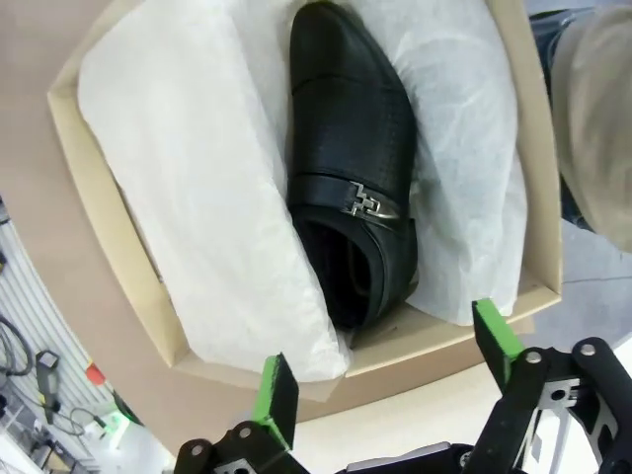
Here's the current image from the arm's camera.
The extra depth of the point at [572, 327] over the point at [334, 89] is 122 cm.
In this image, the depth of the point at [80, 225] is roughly 36 cm.
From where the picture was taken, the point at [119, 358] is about 44 cm away.
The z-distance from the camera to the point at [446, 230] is 27 cm.
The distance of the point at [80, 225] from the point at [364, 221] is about 34 cm.
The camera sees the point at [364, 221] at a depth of 25 cm.
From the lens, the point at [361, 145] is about 25 cm away.
